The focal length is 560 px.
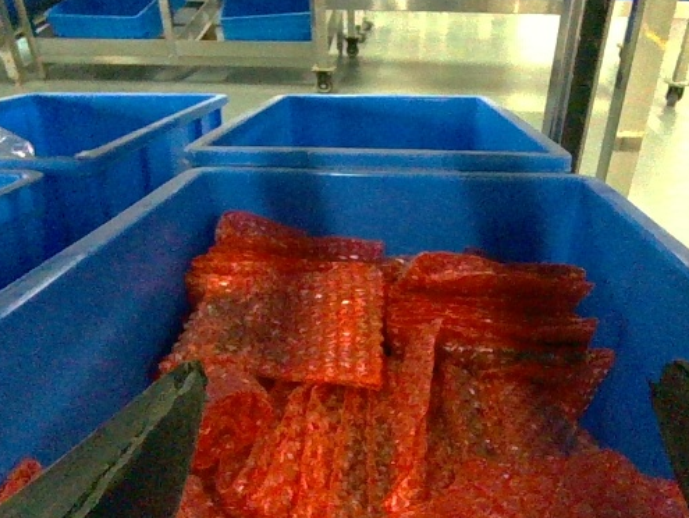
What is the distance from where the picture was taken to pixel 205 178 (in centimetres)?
48.3

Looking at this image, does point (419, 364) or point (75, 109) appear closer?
point (419, 364)

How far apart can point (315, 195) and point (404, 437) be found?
255 millimetres

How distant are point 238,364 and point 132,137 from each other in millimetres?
380

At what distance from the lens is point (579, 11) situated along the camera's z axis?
2.214 ft

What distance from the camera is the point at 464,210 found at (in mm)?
482

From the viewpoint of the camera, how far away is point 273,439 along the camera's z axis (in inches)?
11.18

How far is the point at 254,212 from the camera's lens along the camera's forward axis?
49.4 cm

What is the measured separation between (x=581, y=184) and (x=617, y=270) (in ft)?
0.368

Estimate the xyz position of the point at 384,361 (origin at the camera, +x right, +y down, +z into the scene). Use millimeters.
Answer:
(26, 66, 360)

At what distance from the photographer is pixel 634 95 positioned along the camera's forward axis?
689 mm

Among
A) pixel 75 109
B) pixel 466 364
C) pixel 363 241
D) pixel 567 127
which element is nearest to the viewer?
pixel 466 364

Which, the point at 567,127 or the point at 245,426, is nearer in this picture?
the point at 245,426

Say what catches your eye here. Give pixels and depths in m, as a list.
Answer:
- bubble-wrap bin [379, 393]: 0.329 m

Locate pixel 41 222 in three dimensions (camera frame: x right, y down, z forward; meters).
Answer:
(-0.261, -0.032, 0.494)

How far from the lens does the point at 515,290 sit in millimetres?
399

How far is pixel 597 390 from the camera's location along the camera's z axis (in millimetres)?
372

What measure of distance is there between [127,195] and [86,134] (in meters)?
0.433
